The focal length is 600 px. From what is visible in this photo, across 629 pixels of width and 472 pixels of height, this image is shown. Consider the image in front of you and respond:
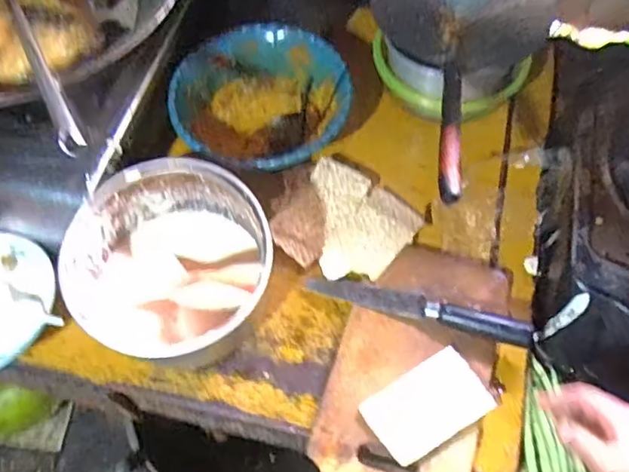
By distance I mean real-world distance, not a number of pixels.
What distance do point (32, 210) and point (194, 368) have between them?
9.56 inches

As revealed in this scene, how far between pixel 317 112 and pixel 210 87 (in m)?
0.14

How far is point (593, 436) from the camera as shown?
0.47 meters

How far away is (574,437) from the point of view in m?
0.48

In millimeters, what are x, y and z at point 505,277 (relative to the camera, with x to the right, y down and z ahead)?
(214, 47, 672)

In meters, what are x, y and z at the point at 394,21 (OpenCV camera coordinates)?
(0.101, -0.270, 0.754)

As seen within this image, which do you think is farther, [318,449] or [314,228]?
[314,228]

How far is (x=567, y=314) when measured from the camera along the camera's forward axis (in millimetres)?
617

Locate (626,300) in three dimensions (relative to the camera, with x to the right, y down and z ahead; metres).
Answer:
(0.314, 0.065, 0.605)

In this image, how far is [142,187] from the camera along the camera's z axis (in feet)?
2.13

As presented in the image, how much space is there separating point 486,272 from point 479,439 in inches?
7.14

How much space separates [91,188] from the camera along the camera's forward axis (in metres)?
0.63

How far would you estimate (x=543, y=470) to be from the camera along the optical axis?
600 millimetres

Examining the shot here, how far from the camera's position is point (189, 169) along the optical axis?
641 millimetres

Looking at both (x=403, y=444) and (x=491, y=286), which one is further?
(x=491, y=286)

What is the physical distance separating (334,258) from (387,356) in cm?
12.5

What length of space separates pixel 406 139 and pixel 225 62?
256mm

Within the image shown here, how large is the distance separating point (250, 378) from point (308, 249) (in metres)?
0.16

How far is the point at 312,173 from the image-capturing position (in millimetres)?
726

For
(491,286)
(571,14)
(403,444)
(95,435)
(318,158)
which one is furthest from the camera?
(95,435)

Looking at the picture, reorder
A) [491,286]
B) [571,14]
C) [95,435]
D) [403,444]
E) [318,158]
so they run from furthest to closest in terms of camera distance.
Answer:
[95,435] → [571,14] → [318,158] → [491,286] → [403,444]

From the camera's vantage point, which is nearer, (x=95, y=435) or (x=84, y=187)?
(x=84, y=187)

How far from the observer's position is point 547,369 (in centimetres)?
63.9
